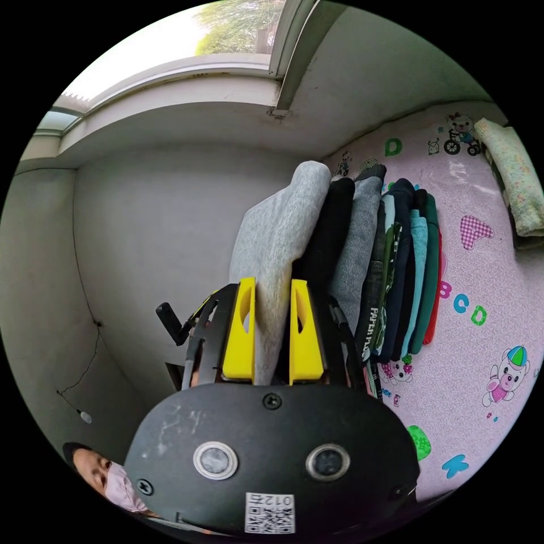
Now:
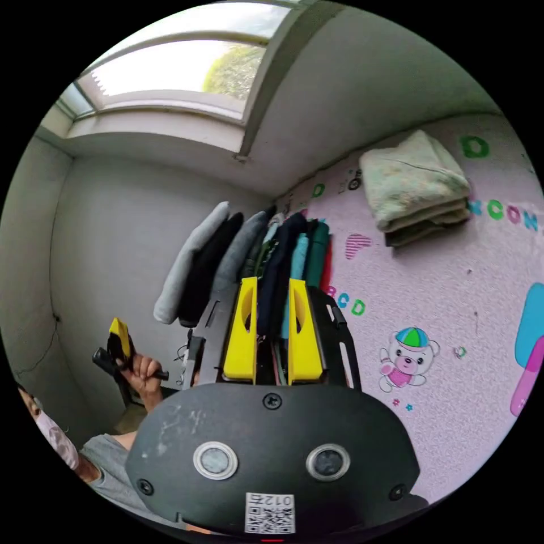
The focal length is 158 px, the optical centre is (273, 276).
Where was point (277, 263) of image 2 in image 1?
[406, 261]
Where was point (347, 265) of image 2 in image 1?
[466, 257]
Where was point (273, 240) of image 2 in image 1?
[397, 224]
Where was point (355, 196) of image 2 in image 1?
[459, 163]
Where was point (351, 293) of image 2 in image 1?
[472, 296]
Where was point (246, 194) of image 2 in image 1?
[286, 159]
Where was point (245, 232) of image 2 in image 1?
[364, 213]
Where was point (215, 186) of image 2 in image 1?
[246, 155]
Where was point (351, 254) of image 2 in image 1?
[469, 243]
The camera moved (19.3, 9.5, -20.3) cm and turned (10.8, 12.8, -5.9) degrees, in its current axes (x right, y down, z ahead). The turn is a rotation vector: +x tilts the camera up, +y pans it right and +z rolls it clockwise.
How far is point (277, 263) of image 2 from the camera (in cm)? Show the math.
Match in image 1: (406, 261)
Lens distortion: too large to triangulate
Depth ≈ 51.3 cm
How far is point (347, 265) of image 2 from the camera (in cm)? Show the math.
Match in image 1: (466, 257)
Lens distortion: too large to triangulate
Depth ≈ 54.6 cm
